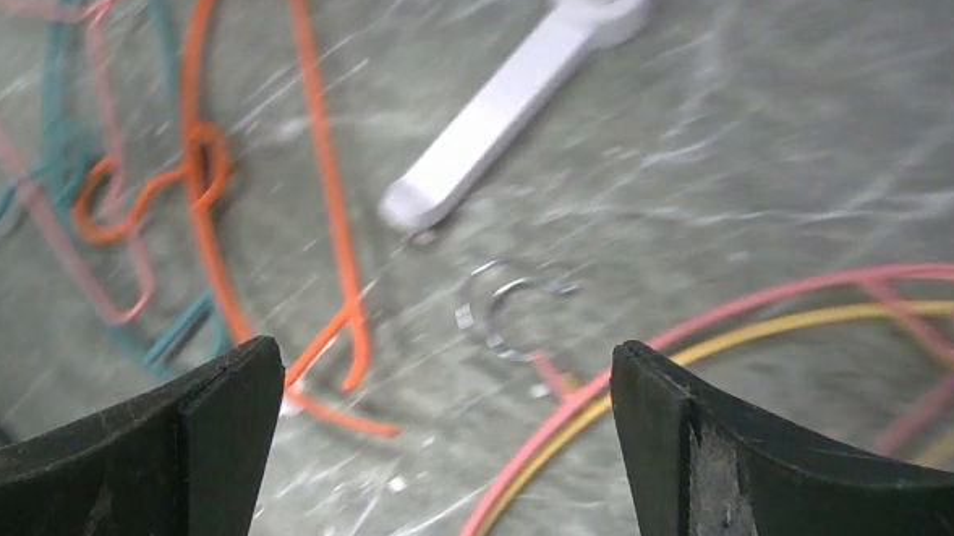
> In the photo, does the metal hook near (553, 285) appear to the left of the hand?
No.
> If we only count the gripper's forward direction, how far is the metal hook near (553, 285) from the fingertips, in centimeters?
About 14.4 centimeters.
